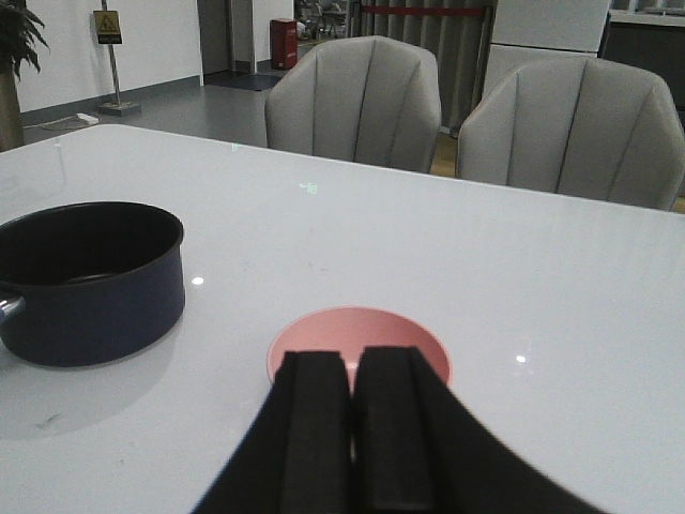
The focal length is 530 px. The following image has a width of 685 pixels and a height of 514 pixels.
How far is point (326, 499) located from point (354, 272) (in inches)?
21.22

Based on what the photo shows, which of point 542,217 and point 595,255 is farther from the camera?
point 542,217

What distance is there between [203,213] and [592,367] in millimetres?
520

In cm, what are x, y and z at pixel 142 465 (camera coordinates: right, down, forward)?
(-13.5, 15.1, 36.4)

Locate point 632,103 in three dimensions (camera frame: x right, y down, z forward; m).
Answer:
(0.638, -0.308, 1.159)

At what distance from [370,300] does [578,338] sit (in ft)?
0.68

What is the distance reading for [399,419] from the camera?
3.60 inches

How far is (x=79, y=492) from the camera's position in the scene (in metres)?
0.34

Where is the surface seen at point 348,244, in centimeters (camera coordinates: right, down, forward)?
(1.1, 0.0, 67.3)

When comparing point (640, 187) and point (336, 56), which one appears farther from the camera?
point (336, 56)

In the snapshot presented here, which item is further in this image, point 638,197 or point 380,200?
point 638,197

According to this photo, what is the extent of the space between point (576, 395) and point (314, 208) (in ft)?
1.46

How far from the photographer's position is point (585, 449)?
393mm

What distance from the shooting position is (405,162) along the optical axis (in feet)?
4.42

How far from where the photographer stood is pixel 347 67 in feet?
4.66

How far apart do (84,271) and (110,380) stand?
172mm

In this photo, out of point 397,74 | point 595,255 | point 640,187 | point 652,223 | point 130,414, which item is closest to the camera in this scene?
point 130,414

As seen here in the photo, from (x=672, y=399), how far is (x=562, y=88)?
3.150 ft

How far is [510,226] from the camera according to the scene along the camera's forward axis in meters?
0.74

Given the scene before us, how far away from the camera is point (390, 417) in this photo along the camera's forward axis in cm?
9.2

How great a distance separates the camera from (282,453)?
8.1 centimetres

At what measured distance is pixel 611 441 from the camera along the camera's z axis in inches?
15.78

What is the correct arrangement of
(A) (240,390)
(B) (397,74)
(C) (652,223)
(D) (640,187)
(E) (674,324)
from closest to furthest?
1. (A) (240,390)
2. (E) (674,324)
3. (C) (652,223)
4. (D) (640,187)
5. (B) (397,74)
